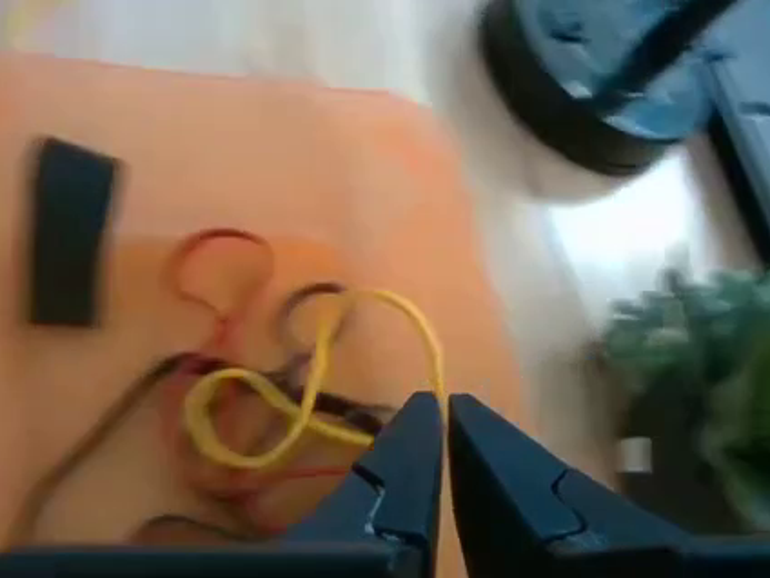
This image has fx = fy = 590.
In this image, the depth of the small black clip seen at (69, 231) is roughly 14.6 cm.
The small black clip seen at (69, 231) is approximately 1.8 cm in width.
